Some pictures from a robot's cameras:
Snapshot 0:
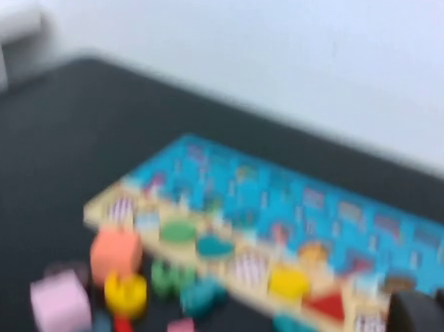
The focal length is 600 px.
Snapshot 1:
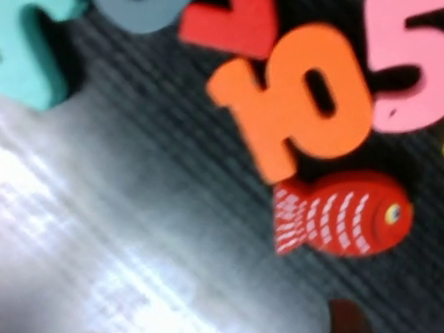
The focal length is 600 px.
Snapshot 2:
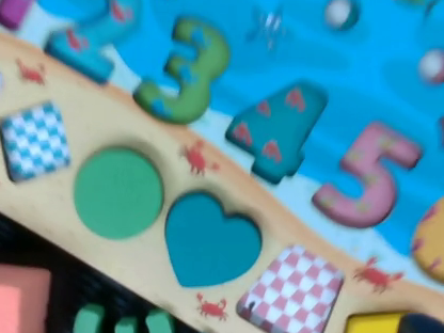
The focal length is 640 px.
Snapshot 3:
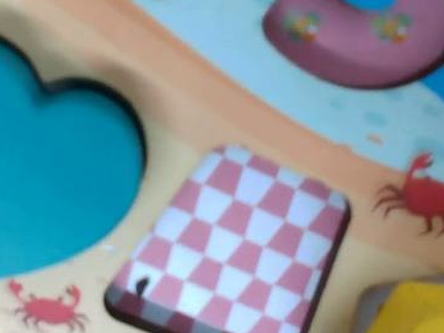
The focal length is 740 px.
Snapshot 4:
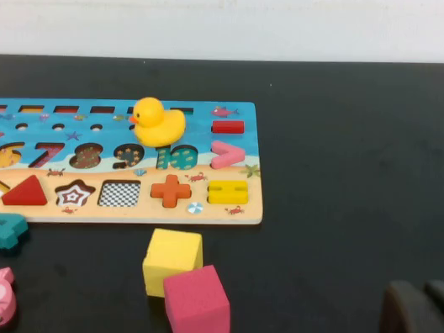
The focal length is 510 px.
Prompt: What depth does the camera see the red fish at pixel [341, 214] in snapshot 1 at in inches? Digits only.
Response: 6.7

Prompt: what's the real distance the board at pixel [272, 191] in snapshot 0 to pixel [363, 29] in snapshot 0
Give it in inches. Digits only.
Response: 6.9

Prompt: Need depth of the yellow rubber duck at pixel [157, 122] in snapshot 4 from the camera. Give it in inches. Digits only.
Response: 16.3

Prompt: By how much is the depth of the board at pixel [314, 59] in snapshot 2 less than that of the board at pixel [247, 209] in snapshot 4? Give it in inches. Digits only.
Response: 5.2

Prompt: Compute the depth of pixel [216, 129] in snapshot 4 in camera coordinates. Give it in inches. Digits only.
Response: 17.5

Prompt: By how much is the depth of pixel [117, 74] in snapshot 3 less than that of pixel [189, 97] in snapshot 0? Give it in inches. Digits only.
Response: 22.8

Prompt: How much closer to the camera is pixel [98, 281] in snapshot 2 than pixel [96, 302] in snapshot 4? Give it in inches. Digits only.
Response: 2.4

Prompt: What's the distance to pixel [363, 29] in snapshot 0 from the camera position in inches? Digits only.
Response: 22.6

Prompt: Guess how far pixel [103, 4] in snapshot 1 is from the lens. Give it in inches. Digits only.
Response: 6.5

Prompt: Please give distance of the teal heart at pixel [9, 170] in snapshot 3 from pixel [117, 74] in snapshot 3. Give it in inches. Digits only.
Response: 0.8

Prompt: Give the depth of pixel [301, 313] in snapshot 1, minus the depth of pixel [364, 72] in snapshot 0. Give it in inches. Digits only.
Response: -15.7

